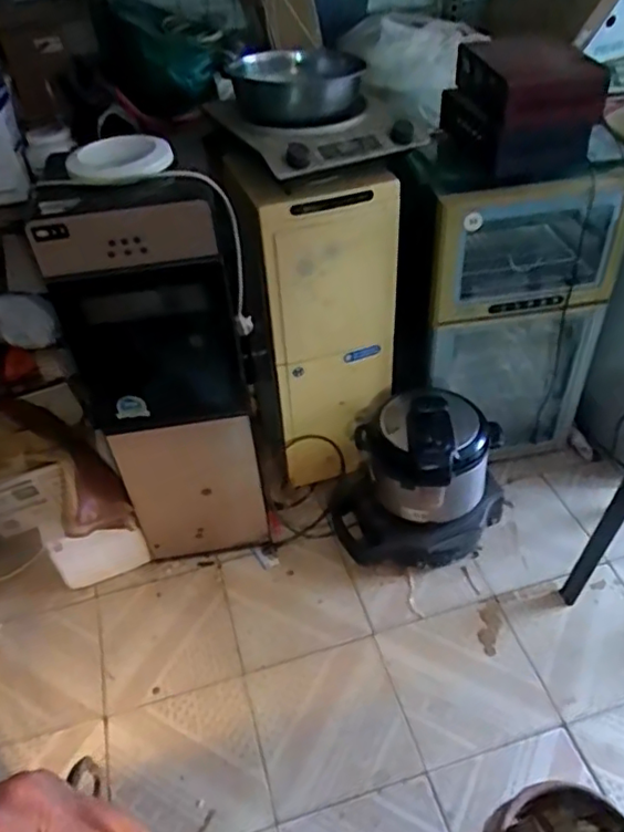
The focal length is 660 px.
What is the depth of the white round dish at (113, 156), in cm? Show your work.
Edge pixels: (66, 171), (170, 147)
Actual size ~ 17.2 cm
Size in the image = sqrt((170 - 66)**2 + (171 - 147)**2) = 107 px
Depth = focal length * actual size / size in the image = 660 * 17.2 / 107 = 106.1 cm
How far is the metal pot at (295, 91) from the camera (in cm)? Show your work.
Edge pixels: (225, 72), (365, 65)
Actual size ~ 24.1 cm
Size in the image = sqrt((365 - 225)**2 + (72 - 65)**2) = 140 px
Depth = focal length * actual size / size in the image = 660 * 24.1 / 140 = 113.6 cm
